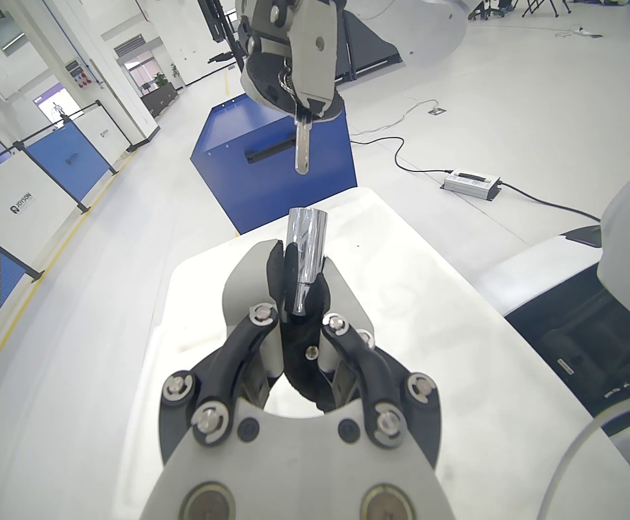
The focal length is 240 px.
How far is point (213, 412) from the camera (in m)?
0.060
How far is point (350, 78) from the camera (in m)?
3.476
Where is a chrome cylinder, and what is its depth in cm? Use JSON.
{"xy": [307, 224], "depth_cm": 11.4}
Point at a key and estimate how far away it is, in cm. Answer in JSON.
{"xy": [302, 114], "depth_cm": 12.7}
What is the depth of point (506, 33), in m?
3.024
